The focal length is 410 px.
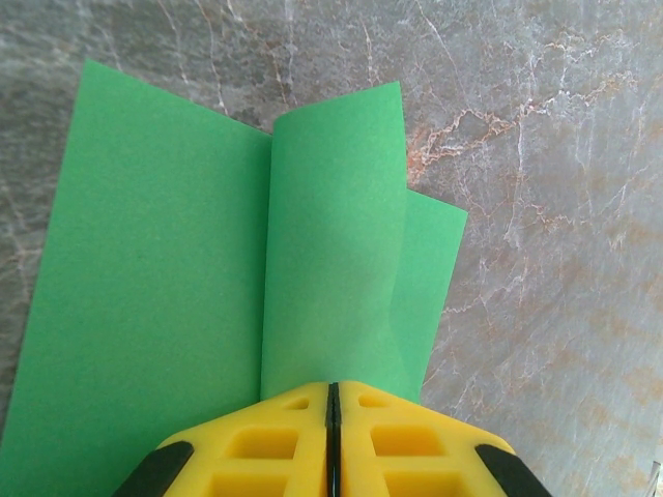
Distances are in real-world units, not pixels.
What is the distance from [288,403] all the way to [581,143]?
6.74 inches

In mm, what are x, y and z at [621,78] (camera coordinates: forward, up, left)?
(196, 83, -143)

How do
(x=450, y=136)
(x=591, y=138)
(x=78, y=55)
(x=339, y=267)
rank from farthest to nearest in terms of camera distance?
(x=591, y=138)
(x=450, y=136)
(x=339, y=267)
(x=78, y=55)

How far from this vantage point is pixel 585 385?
246 mm

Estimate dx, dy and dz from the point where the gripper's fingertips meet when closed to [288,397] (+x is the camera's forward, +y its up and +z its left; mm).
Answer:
(-13, 6, 9)

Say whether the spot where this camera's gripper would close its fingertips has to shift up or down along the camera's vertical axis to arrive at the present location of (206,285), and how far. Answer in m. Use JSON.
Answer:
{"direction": "up", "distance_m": 0.029}

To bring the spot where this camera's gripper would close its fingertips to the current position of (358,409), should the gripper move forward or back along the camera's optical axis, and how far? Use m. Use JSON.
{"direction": "back", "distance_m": 0.019}

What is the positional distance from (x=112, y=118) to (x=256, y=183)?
2.5 cm

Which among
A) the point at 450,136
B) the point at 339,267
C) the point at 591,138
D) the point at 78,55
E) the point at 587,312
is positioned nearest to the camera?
the point at 78,55

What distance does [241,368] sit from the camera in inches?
3.07

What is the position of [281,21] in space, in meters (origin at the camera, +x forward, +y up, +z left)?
(0.072, 0.041, 0.008)

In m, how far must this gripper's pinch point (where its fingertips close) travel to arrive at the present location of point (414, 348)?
0.033

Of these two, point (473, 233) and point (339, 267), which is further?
point (473, 233)

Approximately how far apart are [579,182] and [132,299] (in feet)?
0.626

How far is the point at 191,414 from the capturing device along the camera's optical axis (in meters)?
0.072

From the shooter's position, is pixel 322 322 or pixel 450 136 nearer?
pixel 322 322

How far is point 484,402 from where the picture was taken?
0.153 metres

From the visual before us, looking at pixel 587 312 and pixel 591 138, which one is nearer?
pixel 591 138

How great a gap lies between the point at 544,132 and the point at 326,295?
0.120 m

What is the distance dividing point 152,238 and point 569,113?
0.550 feet

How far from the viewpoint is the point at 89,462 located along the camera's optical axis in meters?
0.062

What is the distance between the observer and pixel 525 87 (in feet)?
0.441

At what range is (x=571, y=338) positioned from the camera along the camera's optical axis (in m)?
0.211

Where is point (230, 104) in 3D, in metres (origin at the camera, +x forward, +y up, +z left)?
(0.068, 0.024, 0.016)

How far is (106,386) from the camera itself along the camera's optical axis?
62 millimetres

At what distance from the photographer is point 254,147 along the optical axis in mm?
72
